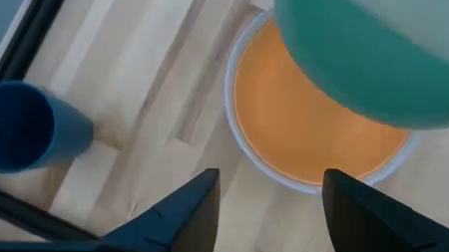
Straight-line distance, gripper fingertips to the blue cup near (17, 129), in meters?
0.31
Tell me how far the end effector's fingertips are from the orange bowl near (301, 127). I need it in meters.
0.25
